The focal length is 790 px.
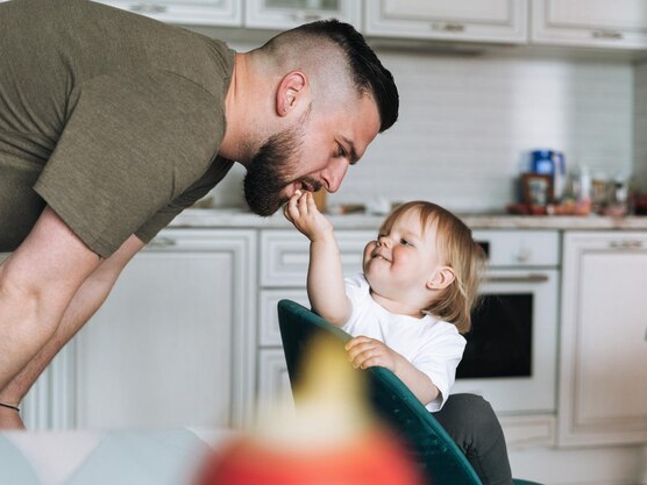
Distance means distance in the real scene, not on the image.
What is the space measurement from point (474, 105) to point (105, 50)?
2.47m

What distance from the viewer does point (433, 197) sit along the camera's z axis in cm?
335

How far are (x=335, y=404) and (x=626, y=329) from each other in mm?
2249

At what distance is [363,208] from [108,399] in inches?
45.5

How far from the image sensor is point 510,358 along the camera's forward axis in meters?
2.84

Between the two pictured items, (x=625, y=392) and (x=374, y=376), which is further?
(x=625, y=392)

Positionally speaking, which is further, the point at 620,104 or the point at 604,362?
the point at 620,104

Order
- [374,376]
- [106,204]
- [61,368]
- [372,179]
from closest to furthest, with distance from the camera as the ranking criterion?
[374,376] → [106,204] → [61,368] → [372,179]

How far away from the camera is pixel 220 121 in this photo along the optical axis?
1.11 metres

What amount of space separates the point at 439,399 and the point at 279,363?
146cm

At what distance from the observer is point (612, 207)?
3157 millimetres

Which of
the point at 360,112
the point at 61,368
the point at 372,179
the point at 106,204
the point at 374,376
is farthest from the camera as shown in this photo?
the point at 372,179

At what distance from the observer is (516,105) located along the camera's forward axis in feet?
11.2

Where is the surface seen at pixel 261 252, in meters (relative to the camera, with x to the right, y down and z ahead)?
(-0.21, 0.03, 2.62)

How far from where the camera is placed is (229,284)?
2.63m

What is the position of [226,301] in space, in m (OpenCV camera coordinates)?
(-0.32, 0.20, 2.64)

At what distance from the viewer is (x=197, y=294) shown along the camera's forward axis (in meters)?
2.62

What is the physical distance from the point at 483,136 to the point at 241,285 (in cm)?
135

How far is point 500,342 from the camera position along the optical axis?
2.83 m

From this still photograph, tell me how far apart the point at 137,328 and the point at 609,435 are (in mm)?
1751

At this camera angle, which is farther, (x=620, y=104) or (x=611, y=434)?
(x=620, y=104)

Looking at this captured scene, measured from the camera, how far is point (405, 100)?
3298 millimetres

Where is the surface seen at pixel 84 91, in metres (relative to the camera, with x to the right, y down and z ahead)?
(-0.32, -0.20, 1.06)
